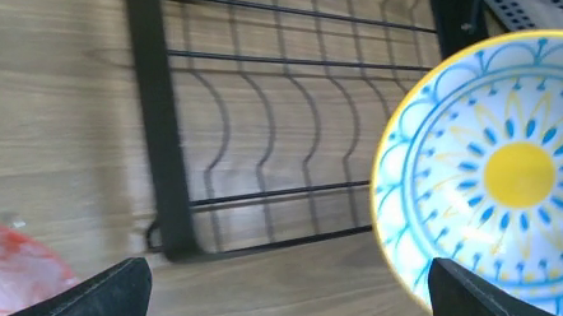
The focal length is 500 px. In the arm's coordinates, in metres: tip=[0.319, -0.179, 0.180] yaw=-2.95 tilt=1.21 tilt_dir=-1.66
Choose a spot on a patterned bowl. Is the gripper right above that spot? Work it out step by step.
Patterned bowl: at (530, 163)
Where the gripper would land: (126, 299)
Error right in the image ≈ 0.124 m
Error up in the image ≈ 0.055 m
Image right, in the arm's axes = (cos(yaw), sin(yaw)) = (cos(-2.95), sin(-2.95)) = (-0.982, -0.190)
Image up, in the arm's axes = (-sin(yaw), cos(yaw)) = (0.190, -0.982)
Move = error right × image right + error up × image up = 0.124 × (-0.982, -0.190) + 0.055 × (0.190, -0.982) = (-0.111, -0.078) m
New position = tip + move = (0.319, -0.179) + (-0.111, -0.078) = (0.208, -0.257) m
Length of the move = √((-0.111)² + (-0.078)²) = 0.136 m
Lined up (within 0.02 m)? 0.136 ≥ 0.02, so no
